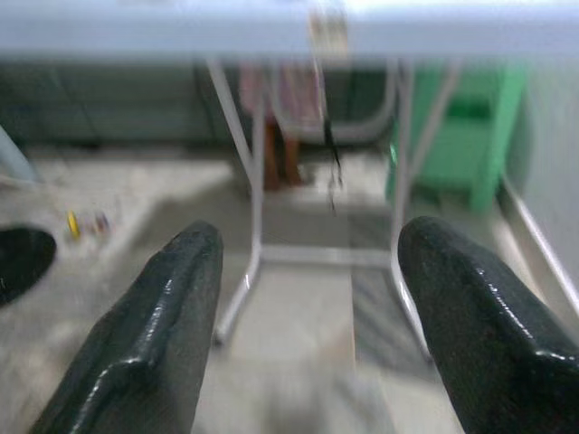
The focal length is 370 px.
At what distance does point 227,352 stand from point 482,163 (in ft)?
2.92

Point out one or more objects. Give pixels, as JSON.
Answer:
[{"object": "green stool", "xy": [469, 136]}]

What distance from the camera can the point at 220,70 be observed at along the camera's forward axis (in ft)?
2.13

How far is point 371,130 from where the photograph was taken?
79.4 cm

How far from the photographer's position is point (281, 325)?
899 mm

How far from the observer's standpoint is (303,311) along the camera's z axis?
92.5cm

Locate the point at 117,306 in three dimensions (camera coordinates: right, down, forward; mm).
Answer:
(-30, 17, 64)

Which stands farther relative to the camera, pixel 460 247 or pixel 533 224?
pixel 533 224

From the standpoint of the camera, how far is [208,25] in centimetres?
31.5

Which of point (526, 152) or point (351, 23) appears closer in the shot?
point (351, 23)

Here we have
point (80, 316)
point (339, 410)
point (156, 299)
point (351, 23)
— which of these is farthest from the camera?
point (80, 316)

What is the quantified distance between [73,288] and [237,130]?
0.68m

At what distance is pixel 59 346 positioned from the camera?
35.03 inches

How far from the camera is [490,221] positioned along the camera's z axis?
1.12m

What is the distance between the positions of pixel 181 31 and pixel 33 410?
891mm

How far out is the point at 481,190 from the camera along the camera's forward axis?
3.665 ft

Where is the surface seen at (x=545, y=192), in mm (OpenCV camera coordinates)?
(670, -49, 967)

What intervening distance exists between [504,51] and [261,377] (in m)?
0.76
